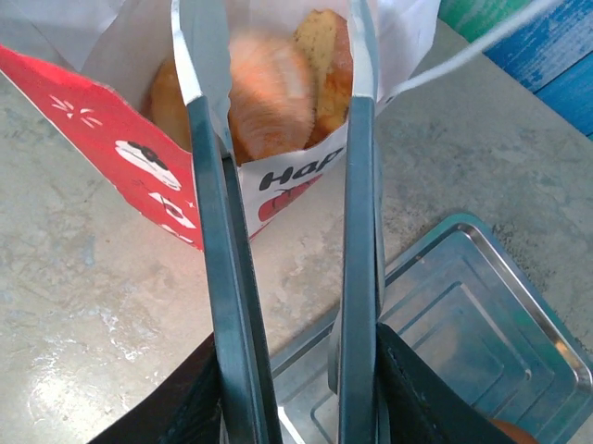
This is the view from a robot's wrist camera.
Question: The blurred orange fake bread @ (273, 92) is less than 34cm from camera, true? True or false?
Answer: True

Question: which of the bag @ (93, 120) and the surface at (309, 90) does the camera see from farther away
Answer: The surface at (309, 90)

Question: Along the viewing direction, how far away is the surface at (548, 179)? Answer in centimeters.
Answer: 47cm

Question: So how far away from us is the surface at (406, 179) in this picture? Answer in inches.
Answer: 17in

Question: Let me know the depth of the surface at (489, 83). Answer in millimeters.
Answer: 487mm

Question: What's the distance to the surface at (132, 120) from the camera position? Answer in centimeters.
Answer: 14cm

